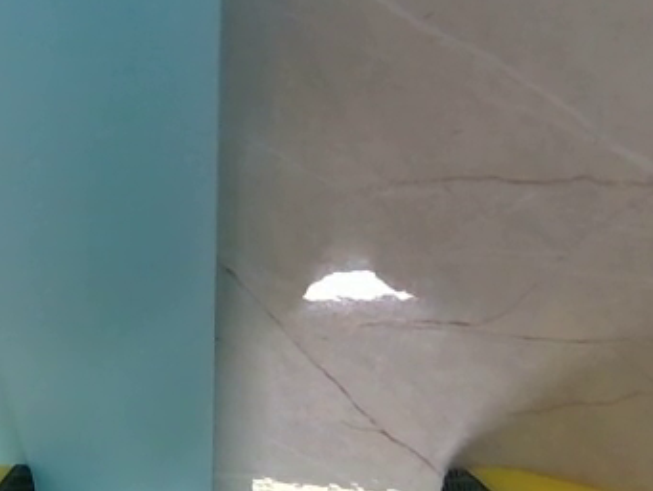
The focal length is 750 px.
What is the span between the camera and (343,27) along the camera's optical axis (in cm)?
6.8

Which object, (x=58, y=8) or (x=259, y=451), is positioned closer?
(x=58, y=8)

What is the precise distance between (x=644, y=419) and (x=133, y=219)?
59mm

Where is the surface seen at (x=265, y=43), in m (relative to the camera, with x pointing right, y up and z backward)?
(-0.006, 0.019, -0.071)

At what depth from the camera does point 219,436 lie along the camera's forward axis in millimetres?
99

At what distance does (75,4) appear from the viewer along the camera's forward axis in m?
0.072

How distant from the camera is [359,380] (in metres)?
0.089

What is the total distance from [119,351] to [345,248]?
34 mm

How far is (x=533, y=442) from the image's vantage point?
0.088 meters

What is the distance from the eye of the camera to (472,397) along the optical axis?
0.087m

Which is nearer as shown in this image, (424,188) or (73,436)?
(424,188)

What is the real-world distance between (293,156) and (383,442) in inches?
1.51

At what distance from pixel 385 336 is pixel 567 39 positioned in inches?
1.44

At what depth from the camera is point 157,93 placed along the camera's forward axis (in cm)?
7.5

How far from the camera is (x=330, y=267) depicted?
0.269ft

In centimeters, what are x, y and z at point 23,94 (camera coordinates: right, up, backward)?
(-3.3, 1.6, -7.8)

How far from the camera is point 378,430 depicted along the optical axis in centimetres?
9.3

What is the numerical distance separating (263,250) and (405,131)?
0.069ft

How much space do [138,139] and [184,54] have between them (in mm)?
11

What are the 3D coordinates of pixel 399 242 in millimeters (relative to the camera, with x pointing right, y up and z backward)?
(7, 0, -79)

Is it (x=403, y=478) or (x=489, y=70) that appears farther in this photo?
(x=403, y=478)
